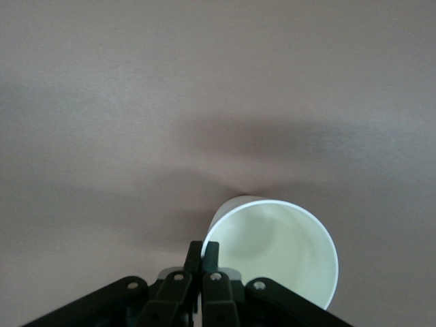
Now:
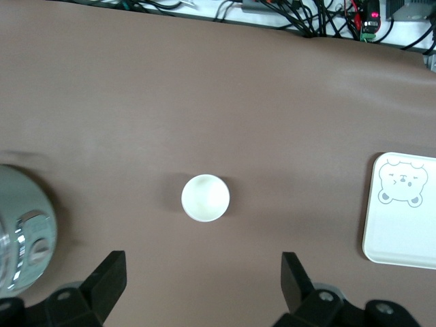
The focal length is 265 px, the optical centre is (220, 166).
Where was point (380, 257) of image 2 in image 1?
out of view
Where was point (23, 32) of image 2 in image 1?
out of view
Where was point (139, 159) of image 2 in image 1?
[74, 140]
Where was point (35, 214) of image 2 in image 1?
out of view
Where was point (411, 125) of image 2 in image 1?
out of view
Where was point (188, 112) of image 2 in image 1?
[186, 29]
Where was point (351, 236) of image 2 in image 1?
out of view
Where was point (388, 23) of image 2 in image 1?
out of view
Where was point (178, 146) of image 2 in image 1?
[161, 114]
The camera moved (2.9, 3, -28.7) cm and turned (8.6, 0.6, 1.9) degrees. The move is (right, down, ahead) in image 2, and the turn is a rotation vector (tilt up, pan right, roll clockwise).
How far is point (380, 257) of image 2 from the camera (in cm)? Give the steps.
In image 1: out of view, so can't triangulate
Estimated depth ≈ 52.0 cm
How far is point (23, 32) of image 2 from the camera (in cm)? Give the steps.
In image 1: out of view, so can't triangulate
Estimated depth ≈ 49.4 cm
